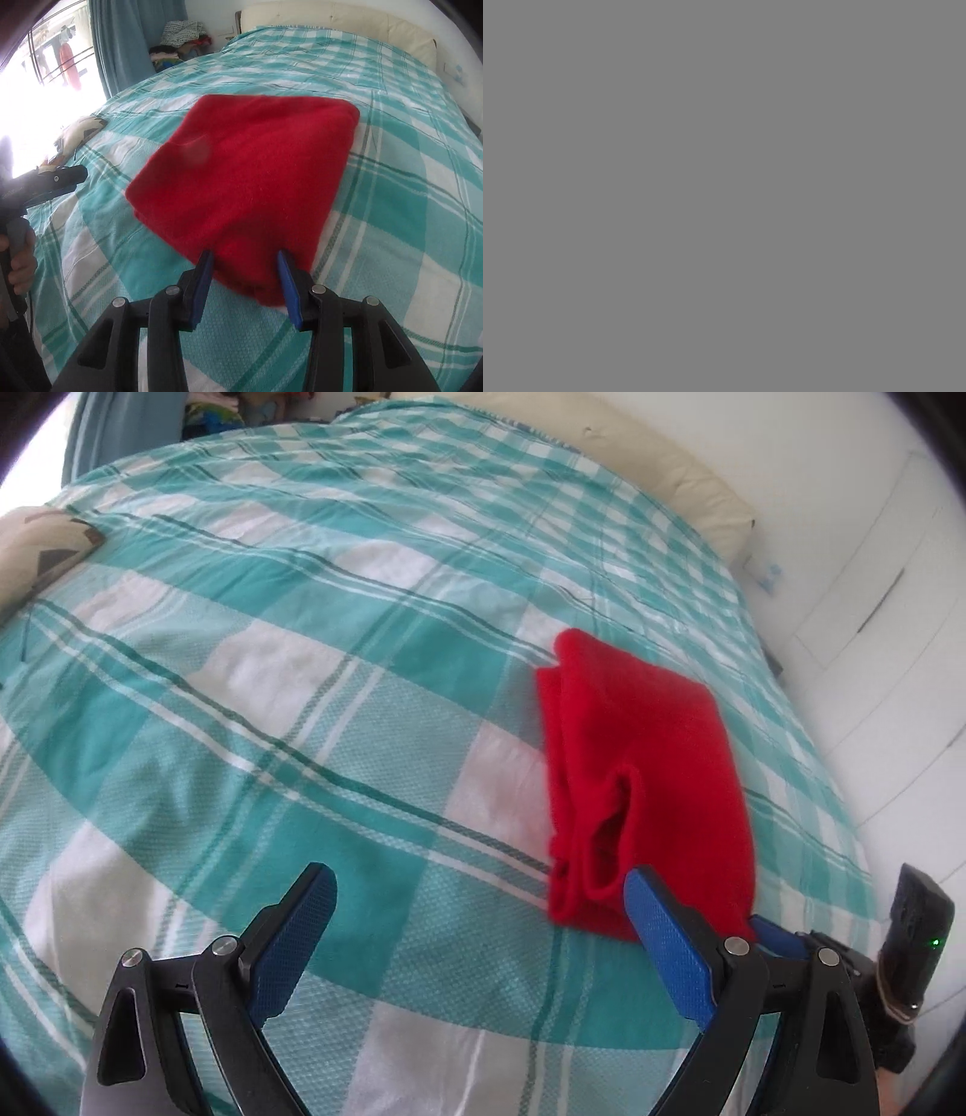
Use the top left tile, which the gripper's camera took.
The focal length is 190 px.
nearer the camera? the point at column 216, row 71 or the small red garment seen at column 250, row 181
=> small red garment seen at column 250, row 181
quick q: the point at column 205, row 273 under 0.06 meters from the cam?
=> no
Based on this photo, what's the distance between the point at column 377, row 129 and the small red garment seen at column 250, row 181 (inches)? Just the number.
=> 8.6
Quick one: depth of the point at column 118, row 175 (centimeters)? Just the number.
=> 24.0
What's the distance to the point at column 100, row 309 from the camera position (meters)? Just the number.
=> 0.119
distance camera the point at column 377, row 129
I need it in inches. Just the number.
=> 7.9
